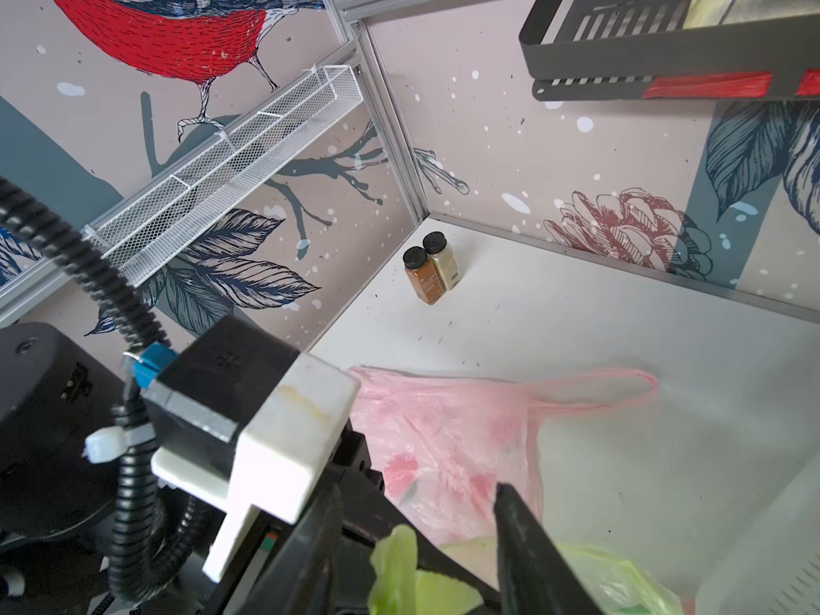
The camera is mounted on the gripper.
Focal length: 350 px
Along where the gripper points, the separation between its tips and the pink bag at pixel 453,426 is 326 millimeters.
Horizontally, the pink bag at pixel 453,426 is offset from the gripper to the right.
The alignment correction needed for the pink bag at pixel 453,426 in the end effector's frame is 56 millimeters right and 296 millimeters down.
